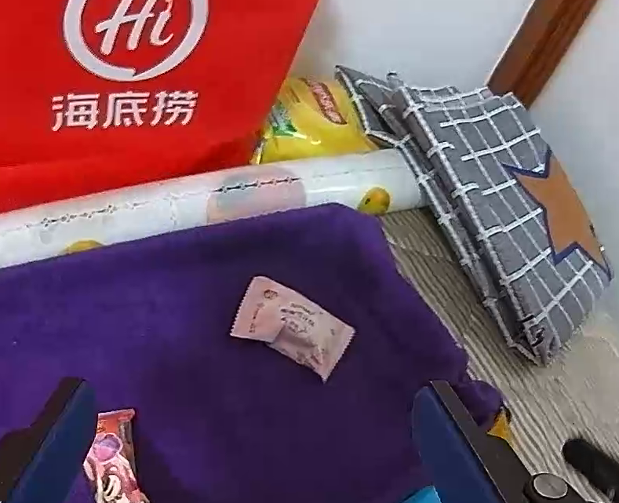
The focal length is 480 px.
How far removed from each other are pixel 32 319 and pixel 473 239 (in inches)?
13.87

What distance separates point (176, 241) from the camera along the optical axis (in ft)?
0.992

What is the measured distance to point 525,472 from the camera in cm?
7.8

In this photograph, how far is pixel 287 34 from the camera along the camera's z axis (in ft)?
0.966

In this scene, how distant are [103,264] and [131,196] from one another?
0.156 ft

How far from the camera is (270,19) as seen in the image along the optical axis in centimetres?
27.8

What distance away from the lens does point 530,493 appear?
7.1cm

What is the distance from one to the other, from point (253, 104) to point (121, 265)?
14.6cm

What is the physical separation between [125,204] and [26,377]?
0.123 meters

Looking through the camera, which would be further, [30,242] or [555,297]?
[555,297]

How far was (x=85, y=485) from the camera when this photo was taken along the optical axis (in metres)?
0.209

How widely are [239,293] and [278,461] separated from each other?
118 mm

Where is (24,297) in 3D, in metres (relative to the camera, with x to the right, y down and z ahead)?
(-0.166, 0.027, 0.247)

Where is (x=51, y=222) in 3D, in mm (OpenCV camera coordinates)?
(-153, -18, 257)

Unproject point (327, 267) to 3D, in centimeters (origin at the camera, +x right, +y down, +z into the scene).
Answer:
(1.4, 1.2, 36.5)

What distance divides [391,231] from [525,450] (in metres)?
0.228

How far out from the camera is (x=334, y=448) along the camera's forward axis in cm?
27.6

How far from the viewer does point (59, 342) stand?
25.4 centimetres

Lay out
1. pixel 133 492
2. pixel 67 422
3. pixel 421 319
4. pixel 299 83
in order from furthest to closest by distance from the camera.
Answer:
1. pixel 299 83
2. pixel 421 319
3. pixel 133 492
4. pixel 67 422

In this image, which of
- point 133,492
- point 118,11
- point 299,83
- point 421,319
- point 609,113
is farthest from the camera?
point 609,113

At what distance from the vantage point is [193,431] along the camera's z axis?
25.3 centimetres

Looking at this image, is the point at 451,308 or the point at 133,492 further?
the point at 451,308

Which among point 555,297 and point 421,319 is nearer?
point 421,319
